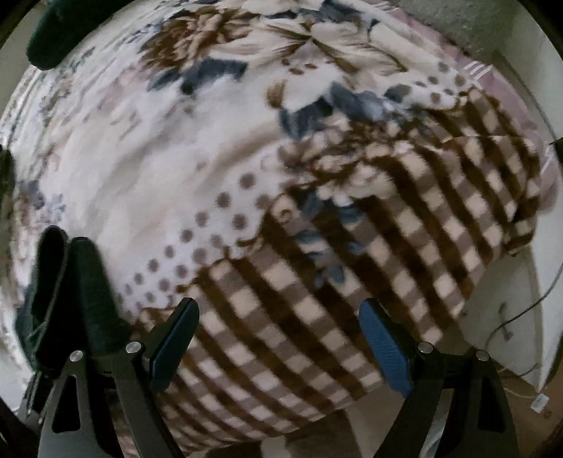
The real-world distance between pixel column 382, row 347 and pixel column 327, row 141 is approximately 14 centimetres.
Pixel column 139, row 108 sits 19 centimetres from the camera.
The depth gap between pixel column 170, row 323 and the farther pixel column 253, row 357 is 7 centimetres.
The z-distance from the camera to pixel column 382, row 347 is 8 centimetres.
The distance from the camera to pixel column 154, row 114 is 19 centimetres.
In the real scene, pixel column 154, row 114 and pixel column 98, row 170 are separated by 10 centimetres, point to point.
